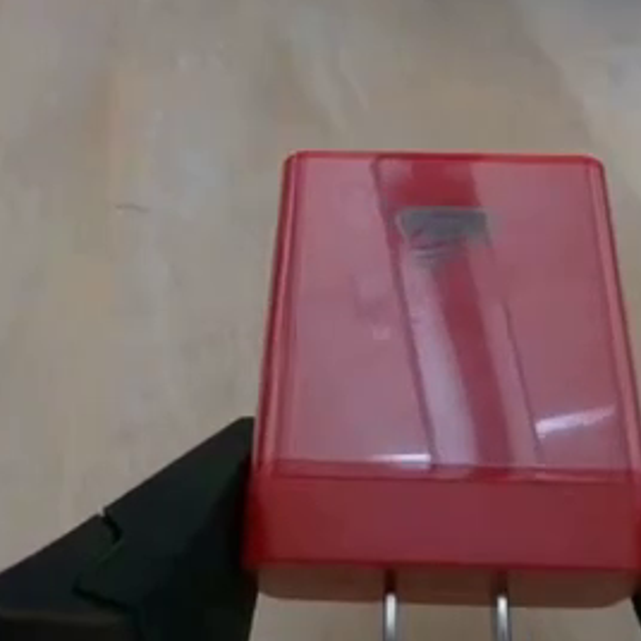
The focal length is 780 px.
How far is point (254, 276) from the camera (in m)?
0.19
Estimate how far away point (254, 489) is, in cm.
8.5
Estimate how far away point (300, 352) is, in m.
0.09
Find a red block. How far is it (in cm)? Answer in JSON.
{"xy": [443, 348], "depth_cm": 9.1}
